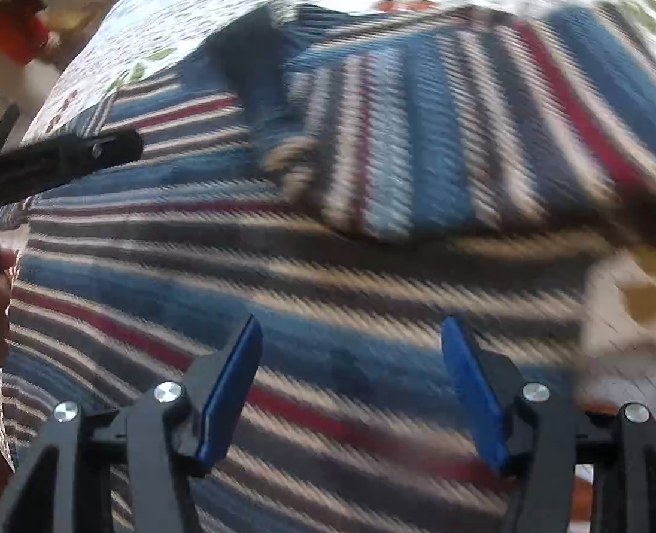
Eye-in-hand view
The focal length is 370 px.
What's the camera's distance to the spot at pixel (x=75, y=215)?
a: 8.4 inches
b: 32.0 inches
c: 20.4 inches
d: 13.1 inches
d
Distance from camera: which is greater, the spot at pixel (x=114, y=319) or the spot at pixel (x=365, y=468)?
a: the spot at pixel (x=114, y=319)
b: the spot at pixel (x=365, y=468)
a
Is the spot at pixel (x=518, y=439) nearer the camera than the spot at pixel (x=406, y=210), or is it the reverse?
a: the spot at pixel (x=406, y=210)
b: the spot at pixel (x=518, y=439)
b
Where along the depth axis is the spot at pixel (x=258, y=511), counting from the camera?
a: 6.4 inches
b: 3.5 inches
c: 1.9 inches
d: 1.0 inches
a
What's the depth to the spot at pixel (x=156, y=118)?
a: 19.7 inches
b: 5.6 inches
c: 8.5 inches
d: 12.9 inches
d
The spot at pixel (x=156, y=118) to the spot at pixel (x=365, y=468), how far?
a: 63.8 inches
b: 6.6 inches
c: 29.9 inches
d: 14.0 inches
d
